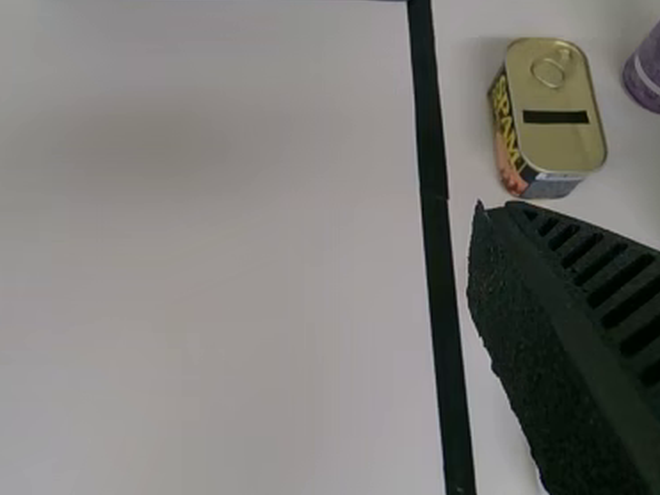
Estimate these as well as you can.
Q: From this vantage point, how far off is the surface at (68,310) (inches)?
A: 17.0
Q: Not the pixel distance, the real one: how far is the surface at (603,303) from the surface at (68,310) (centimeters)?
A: 39.4
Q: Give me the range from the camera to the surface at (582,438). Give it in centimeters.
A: 8.0
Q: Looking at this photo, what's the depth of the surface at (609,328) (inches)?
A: 3.5
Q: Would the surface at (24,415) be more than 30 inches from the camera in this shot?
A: No.
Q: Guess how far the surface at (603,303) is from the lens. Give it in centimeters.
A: 9.2
